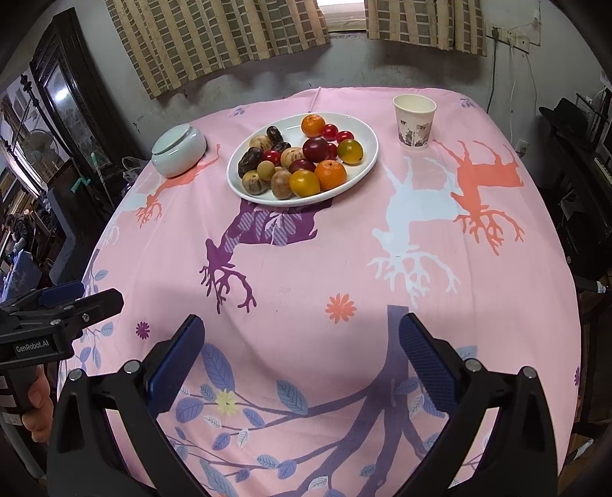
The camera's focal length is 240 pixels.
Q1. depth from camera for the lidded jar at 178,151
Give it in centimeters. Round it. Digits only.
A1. 43

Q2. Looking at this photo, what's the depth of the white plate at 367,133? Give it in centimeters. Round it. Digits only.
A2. 36

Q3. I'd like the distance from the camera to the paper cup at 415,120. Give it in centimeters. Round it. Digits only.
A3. 29

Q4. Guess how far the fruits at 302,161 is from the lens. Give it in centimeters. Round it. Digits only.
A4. 32

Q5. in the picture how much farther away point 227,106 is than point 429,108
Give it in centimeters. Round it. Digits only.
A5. 70

